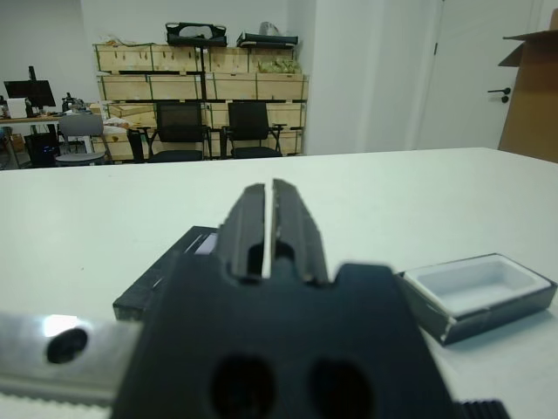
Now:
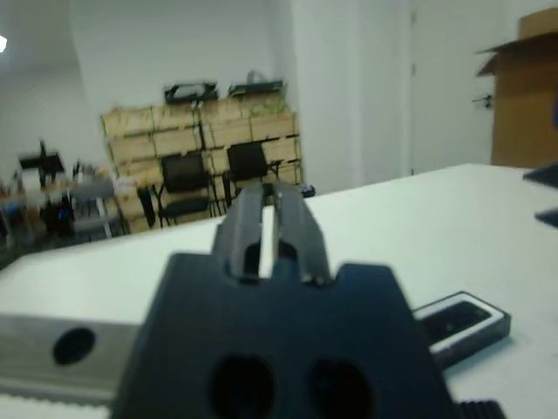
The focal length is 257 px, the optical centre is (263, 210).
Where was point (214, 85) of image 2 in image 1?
[223, 29]
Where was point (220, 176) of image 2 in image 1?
[217, 132]
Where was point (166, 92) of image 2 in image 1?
[170, 30]
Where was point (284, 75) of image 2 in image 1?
[300, 32]
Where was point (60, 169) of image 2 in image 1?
[49, 100]
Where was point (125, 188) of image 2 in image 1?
[116, 128]
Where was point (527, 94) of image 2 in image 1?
[547, 92]
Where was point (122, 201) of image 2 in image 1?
[111, 141]
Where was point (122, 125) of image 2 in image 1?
[118, 59]
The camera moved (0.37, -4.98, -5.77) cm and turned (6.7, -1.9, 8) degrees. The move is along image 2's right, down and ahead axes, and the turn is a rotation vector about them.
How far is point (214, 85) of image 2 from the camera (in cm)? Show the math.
Match in image 1: (223, 29)
Lens distortion: small
Without the rotation = (223, 29) rotated by (-6.7, 1.9, -8) degrees = (213, 78)
Shift in y = 78 - 85 = -7 px, too small to triangulate
Estimated depth ≈ 282.5 cm
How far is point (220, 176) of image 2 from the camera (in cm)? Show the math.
Match in image 1: (217, 132)
Lens distortion: small
Without the rotation = (217, 132) rotated by (-6.7, 1.9, -8) degrees = (219, 170)
Shift in y = 170 - 176 = -6 px, too small to triangulate
Estimated depth ≈ 283.3 cm
